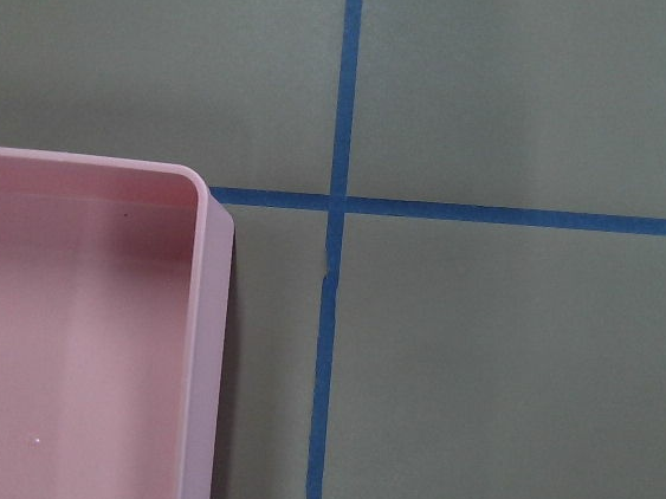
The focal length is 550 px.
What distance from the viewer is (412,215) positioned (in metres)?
0.345

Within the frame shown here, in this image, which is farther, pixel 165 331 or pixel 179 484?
pixel 165 331

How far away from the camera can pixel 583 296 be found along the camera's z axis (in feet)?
1.118

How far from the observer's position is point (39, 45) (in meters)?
0.352

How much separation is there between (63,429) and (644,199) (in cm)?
39.1

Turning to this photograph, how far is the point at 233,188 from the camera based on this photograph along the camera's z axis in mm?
347

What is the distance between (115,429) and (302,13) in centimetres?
28.9

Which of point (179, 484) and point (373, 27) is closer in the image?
point (179, 484)

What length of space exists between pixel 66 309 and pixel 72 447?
0.088 m

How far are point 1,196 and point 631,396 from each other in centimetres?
41.5

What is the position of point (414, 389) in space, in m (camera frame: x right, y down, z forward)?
(0.051, 0.088, 0.341)

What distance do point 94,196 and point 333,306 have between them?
164 mm

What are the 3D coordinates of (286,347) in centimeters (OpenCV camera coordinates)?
(-2.9, 6.2, 34.3)

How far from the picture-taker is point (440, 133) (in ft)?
1.132

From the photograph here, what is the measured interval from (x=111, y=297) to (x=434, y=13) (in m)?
0.271

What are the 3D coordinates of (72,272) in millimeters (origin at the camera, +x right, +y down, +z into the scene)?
(-165, 15, 345)

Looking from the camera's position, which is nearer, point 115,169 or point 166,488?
point 115,169

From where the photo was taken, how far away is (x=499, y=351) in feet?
1.119

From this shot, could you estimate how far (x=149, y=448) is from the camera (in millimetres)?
341

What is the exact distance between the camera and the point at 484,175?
0.344 m

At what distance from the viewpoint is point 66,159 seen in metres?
0.253
